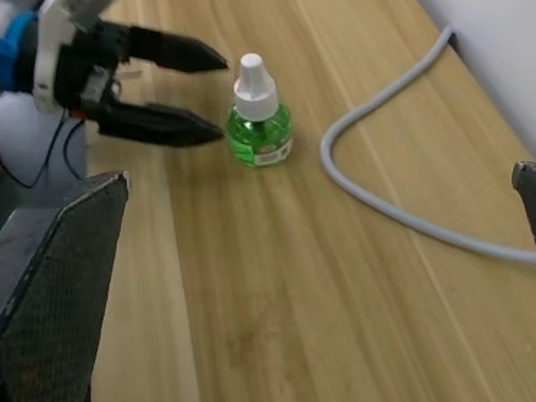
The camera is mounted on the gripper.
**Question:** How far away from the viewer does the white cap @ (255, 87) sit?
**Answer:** 13.9in, roughly.

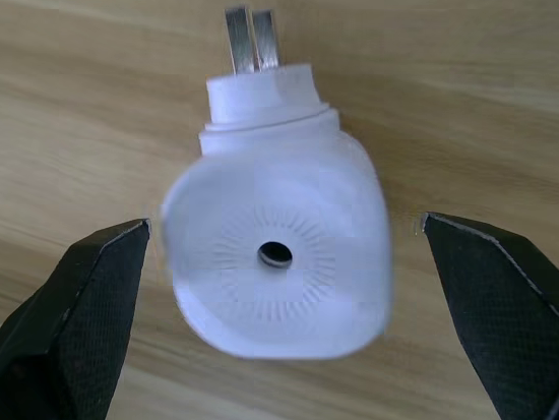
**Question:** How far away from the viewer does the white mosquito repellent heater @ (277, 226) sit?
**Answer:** 3.5in, roughly.

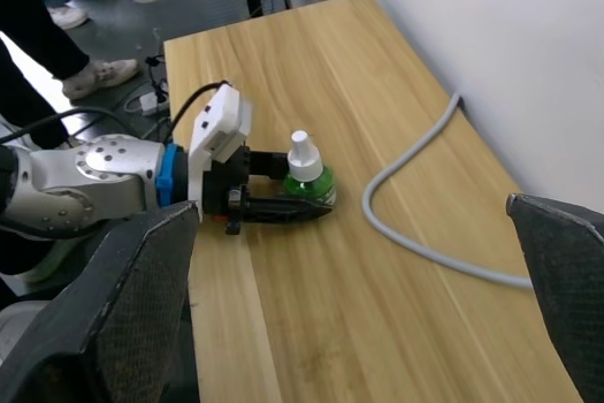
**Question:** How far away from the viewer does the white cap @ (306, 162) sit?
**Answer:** 14.6in, roughly.

